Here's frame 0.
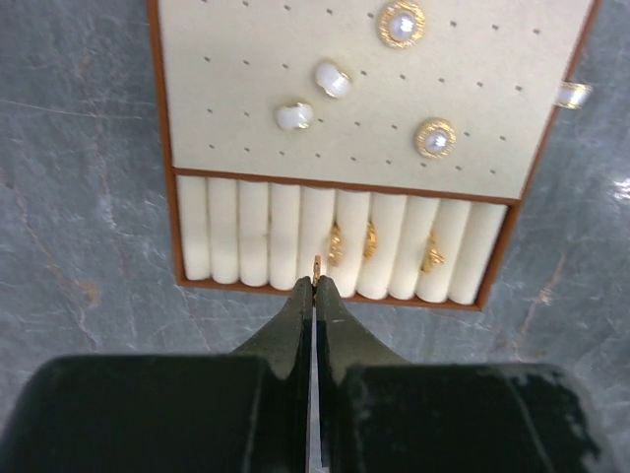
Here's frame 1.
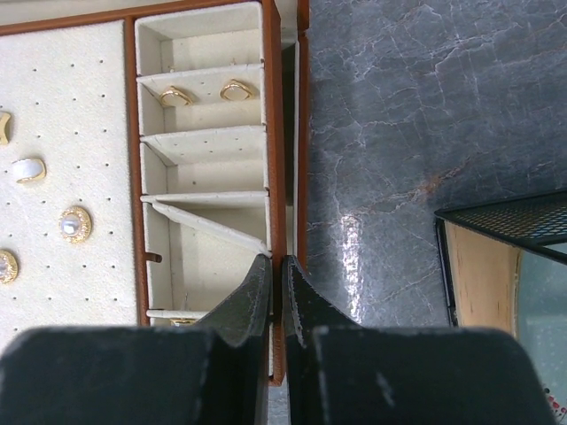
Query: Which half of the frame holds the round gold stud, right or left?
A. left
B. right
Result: A
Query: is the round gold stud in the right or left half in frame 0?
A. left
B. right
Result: B
